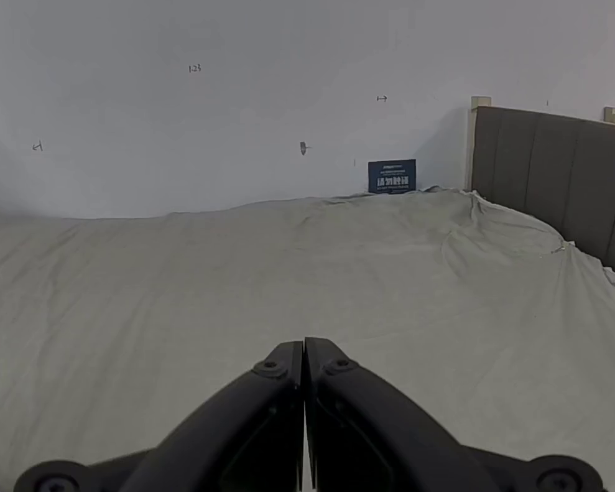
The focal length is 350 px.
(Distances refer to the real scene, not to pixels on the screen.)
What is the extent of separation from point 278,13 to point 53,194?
103.6 centimetres

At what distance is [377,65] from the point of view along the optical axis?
3.402 ft

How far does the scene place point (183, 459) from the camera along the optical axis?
0.188ft

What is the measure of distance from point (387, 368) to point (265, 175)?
83.1cm

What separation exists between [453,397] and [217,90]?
103.1 cm

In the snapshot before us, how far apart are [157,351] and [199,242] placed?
410 mm

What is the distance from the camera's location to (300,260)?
2.495 feet

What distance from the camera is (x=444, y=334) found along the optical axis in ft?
1.66

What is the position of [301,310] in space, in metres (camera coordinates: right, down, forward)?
(-0.009, 0.110, 0.596)

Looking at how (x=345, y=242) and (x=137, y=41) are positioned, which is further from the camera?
(x=137, y=41)

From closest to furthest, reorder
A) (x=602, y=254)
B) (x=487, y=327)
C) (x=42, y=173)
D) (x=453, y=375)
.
(x=453, y=375)
(x=487, y=327)
(x=602, y=254)
(x=42, y=173)

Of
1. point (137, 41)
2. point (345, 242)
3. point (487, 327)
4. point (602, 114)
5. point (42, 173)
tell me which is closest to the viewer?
point (487, 327)

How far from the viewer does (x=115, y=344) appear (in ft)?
1.67

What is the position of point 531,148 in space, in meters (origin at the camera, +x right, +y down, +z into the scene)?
(0.582, -0.233, 0.772)

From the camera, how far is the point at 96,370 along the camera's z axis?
1.477 feet

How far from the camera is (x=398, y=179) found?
1.20 metres

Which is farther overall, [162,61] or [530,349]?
[162,61]

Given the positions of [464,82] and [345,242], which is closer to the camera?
[345,242]

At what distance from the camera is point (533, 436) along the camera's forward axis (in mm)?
324

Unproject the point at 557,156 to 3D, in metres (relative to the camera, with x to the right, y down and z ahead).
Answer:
(0.591, -0.189, 0.679)

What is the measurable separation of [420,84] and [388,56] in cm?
15.0

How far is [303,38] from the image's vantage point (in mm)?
979

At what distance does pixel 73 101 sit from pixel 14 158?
358mm
